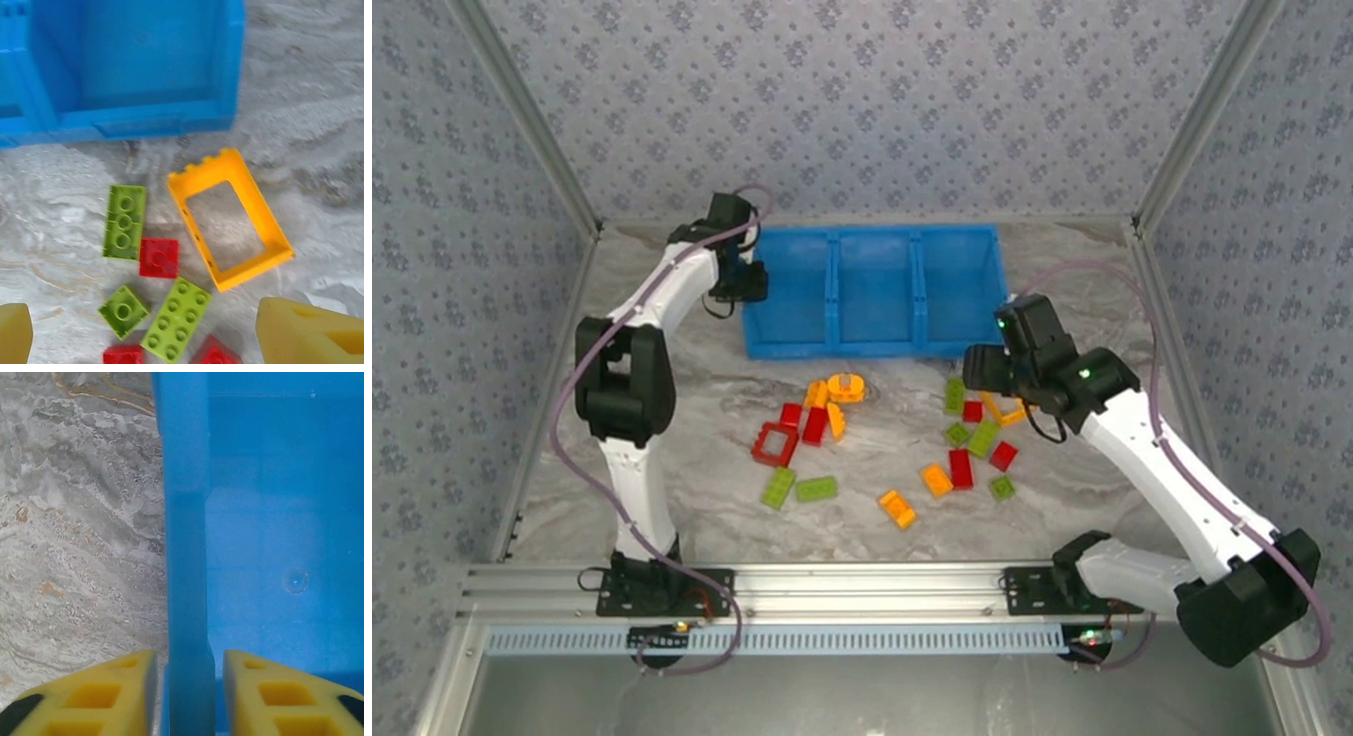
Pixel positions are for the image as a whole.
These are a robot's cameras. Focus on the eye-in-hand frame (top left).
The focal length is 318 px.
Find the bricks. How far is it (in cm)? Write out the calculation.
Pixel: (158, 256)
Opposite edges: (140, 257), (178, 259)
Size in pixels = √((178 − 140)² + (259 − 257)²) = 38 px
True size ≈ 3.2 cm
Depth = focal length × true size ÷ size in pixels = 318 × 3.2 ÷ 38 = 26.8 cm
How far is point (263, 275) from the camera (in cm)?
26.7
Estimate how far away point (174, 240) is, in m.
0.259
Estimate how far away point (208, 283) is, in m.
0.272
